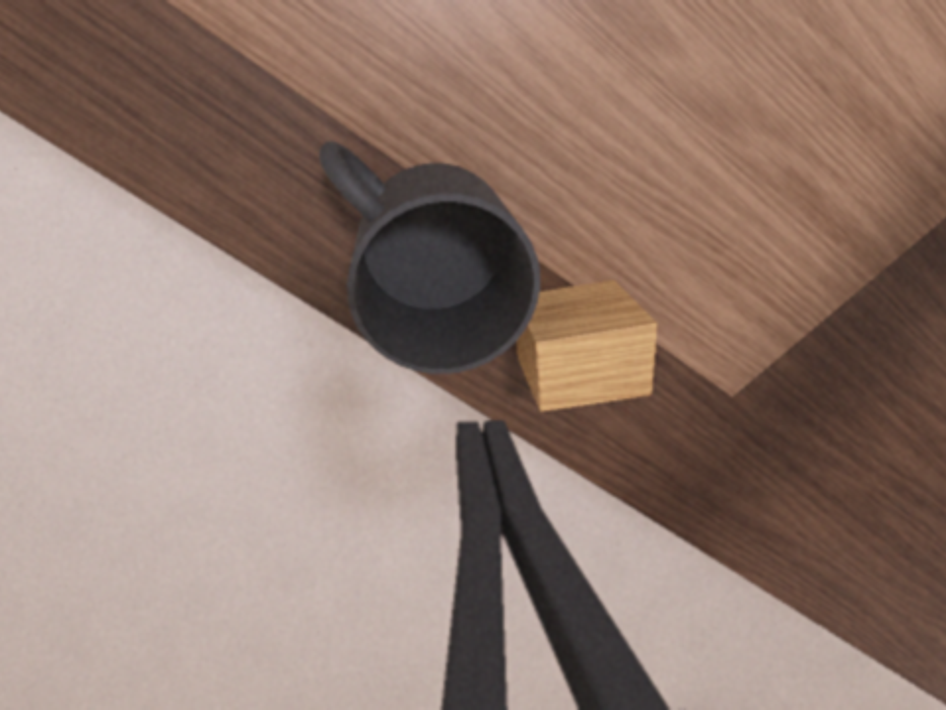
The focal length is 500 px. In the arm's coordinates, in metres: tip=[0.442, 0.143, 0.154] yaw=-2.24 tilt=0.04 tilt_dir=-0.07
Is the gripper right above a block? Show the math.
Block: at (588, 346)
Where the gripper would land: (432, 222)
Offset right in the picture ≈ 0.080 m
Offset up in the picture ≈ -0.049 m
Picture right, in the arm's axes = (cos(yaw), sin(yaw)) = (cos(-2.24), sin(-2.24)) = (-0.620, -0.784)
Picture up, in the arm's axes = (-sin(yaw), cos(yaw)) = (0.784, -0.620)
Move = offset right × picture right + offset up × picture up = 0.080 × (-0.620, -0.784) + (-0.049) × (0.784, -0.620) = (-0.088, -0.032) m
Target = tip + move = (0.442, 0.143) + (-0.088, -0.032) = (0.354, 0.111) m
Length of the move = √((-0.088)² + (-0.032)²) = 0.094 m
Lined up (within 0.02 m)? 0.094 ≥ 0.02, so no
